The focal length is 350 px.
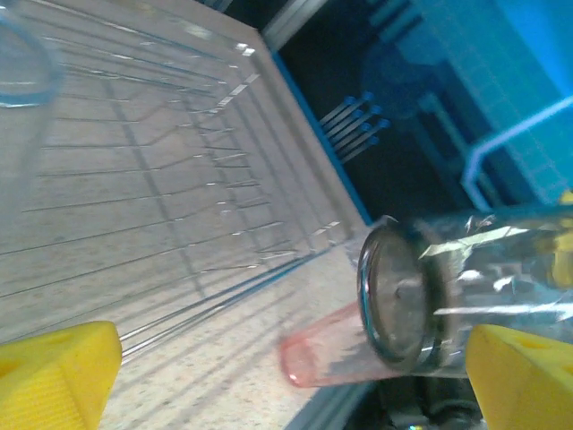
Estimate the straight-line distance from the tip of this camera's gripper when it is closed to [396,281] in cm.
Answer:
6.2

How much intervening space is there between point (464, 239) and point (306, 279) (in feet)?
1.292

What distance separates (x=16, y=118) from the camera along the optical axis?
0.317m

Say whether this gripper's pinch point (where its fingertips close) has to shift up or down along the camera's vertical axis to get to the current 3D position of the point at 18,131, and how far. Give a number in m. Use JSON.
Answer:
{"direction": "up", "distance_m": 0.110}

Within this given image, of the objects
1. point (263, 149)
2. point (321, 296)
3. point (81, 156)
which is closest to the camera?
point (81, 156)

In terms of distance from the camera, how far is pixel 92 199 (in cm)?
33.4

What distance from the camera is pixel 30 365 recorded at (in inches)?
2.67

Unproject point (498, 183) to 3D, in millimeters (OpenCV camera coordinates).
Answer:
(403, -60, 657)

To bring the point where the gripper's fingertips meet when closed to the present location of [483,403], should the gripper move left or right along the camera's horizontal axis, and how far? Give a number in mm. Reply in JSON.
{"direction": "right", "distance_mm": 48}

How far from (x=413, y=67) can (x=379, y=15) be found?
140mm

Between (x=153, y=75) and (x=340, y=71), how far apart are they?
0.467 metres

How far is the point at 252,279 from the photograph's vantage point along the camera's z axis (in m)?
0.435

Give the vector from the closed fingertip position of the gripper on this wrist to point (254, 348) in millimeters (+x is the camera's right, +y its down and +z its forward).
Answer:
(-37, 115, 294)

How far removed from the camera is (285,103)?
2.479ft

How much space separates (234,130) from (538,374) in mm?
543

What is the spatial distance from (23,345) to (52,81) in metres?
0.383

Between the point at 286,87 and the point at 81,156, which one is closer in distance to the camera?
the point at 81,156

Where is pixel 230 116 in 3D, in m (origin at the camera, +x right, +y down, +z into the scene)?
(-0.093, -0.163, 0.577)

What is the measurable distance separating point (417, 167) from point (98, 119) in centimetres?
60.1

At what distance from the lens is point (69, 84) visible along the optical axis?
0.376 m

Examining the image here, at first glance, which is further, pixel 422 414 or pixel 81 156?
pixel 422 414

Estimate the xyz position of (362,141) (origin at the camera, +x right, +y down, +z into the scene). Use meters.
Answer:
(0.173, -0.168, 0.797)

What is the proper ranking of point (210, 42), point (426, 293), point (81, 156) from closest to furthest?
point (426, 293), point (81, 156), point (210, 42)

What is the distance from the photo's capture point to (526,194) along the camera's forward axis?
633mm

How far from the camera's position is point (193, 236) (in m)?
0.402

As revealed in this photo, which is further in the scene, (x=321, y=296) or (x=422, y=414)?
(x=321, y=296)

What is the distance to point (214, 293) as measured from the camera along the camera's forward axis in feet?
1.260
